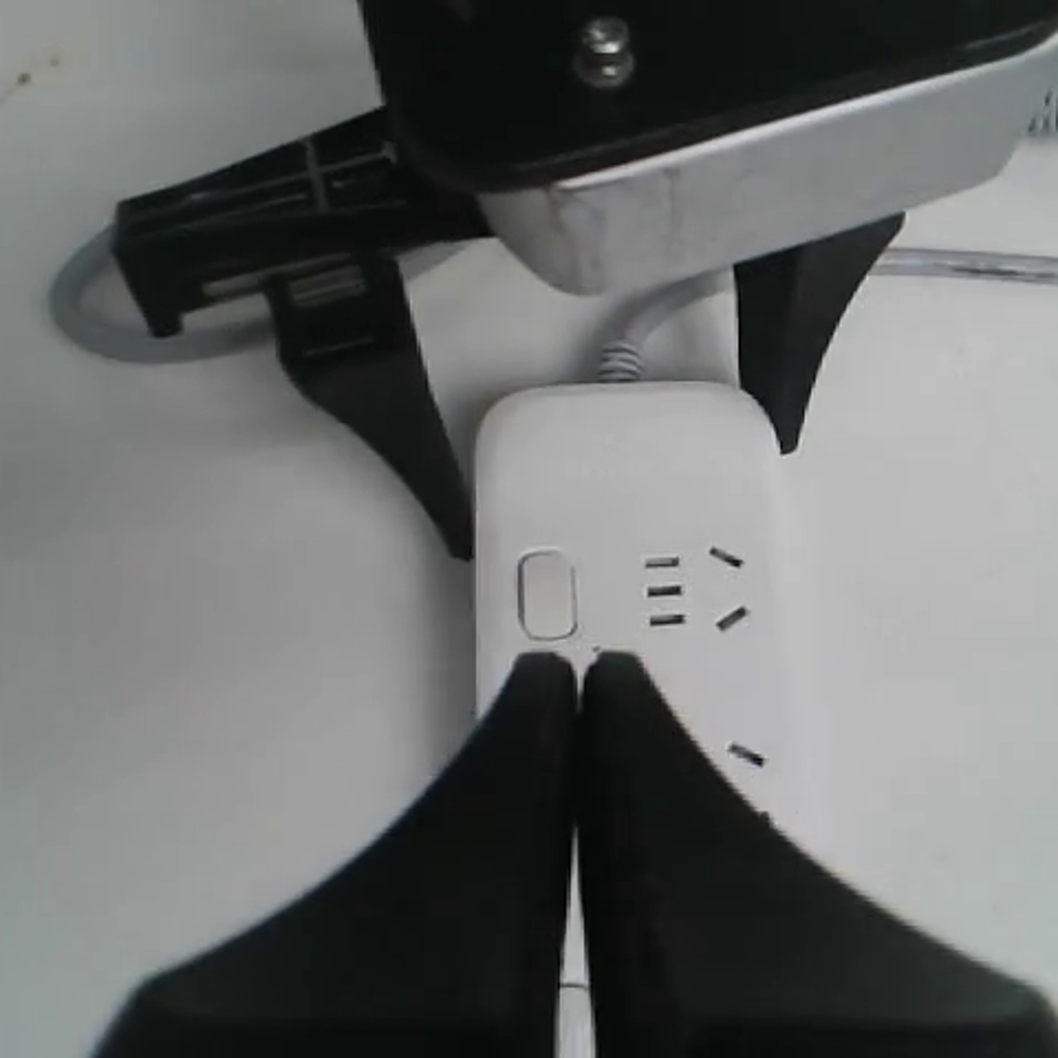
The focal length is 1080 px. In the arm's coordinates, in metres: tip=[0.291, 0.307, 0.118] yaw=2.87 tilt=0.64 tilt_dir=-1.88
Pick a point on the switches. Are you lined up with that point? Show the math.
Switches: pixel (547, 594)
Spot straight below the gripper: (542, 796)
Gap right in the image ≈ -0.001 m
Gap up in the image ≈ 0.040 m
Image right, in the arm's axes = (cos(yaw), sin(yaw)) = (cos(2.87), sin(2.87)) = (-0.963, 0.268)
Image up, in the arm's axes = (-sin(yaw), cos(yaw)) = (-0.268, -0.963)
Move = gap right × image right + gap up × image up = -0.001 × (-0.963, 0.268) + 0.040 × (-0.268, -0.963) = (-0.010, -0.039) m
Target = tip + move = (0.291, 0.307) + (-0.010, -0.039) = (0.281, 0.268) m
Length of the move = √((-0.010)² + (-0.039)²) = 0.040 m
Lined up (within 0.02 m)? 0.040 ≥ 0.02, so no
